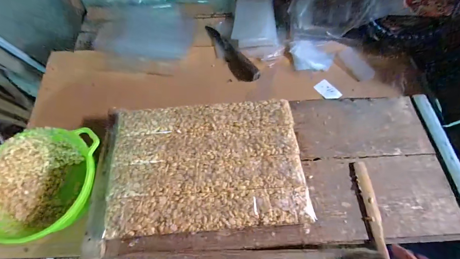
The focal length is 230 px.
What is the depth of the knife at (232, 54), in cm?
65.9
